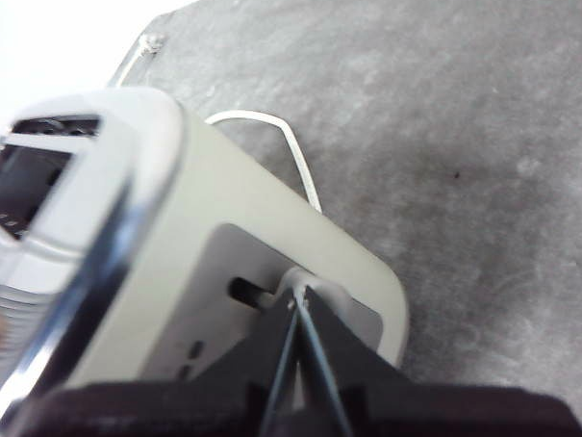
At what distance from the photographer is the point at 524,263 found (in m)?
0.221

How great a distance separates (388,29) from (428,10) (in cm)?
3.7

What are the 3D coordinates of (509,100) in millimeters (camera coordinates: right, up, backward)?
(137, 74, -270)

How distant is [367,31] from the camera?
0.401m

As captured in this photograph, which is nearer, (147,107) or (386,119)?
(147,107)

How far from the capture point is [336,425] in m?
0.078

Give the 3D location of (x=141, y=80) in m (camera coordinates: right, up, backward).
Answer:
(-0.259, 0.240, -0.760)

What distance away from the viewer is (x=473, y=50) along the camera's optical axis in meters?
0.307

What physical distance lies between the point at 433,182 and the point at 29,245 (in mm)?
225

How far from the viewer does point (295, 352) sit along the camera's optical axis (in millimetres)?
114

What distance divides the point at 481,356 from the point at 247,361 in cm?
16.8

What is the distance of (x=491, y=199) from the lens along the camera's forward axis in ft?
0.812

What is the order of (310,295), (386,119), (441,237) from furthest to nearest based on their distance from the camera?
(386,119) > (441,237) > (310,295)

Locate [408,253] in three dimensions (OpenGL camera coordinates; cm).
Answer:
(7.2, -2.2, -26.6)

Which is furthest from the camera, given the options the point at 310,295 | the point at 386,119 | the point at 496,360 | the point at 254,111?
the point at 254,111

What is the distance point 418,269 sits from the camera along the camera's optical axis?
10.10 inches

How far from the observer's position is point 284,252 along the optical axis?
0.156 metres

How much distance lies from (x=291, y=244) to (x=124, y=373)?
69 millimetres

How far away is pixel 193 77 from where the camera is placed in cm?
61.9

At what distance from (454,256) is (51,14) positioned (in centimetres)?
84.6

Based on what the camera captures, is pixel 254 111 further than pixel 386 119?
Yes

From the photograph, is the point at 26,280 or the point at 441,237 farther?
the point at 441,237

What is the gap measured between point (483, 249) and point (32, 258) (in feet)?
0.693
